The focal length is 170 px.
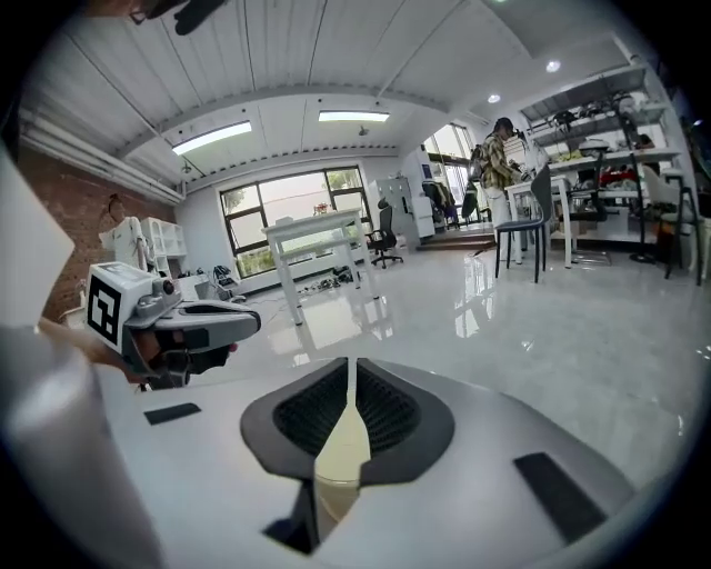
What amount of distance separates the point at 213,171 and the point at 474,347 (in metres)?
4.853

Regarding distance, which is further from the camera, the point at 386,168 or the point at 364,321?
the point at 386,168

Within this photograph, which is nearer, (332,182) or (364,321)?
(364,321)

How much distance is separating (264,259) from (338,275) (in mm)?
2187

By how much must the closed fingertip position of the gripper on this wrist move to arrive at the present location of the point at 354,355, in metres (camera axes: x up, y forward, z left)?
(-0.319, 0.659, -0.017)

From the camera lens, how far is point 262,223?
3.553 meters

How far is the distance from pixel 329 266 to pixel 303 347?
3.099m

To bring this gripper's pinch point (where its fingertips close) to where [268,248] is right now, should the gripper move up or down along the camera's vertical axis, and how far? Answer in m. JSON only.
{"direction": "up", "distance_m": 0.747}

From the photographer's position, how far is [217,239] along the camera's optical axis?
3055mm

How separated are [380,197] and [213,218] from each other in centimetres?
378.9

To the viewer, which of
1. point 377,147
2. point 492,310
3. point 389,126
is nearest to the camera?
point 492,310

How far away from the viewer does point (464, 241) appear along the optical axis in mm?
2789

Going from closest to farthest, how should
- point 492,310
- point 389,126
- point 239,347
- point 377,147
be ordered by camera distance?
point 492,310 < point 239,347 < point 389,126 < point 377,147

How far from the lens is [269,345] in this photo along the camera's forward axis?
1034mm

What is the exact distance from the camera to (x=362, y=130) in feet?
7.948

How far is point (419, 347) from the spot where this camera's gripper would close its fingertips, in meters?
0.721

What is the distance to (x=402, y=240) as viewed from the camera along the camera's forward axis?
3650mm

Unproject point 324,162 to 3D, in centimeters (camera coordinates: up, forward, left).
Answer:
(280.6, 359.7, 67.8)

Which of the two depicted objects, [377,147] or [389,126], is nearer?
[389,126]

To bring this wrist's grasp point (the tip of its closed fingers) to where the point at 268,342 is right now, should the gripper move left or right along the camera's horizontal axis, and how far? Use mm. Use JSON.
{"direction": "left", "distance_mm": 592}

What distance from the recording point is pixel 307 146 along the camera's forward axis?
3.049 m

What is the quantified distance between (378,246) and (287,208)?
245.0cm

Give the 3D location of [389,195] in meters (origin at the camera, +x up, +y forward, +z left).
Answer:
(1.937, 3.642, -0.854)

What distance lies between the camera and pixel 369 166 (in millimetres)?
3908

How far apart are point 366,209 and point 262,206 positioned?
2584 mm

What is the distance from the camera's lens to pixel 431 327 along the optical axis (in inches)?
32.52

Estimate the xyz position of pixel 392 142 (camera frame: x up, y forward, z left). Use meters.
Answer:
(3.515, 3.612, -1.038)
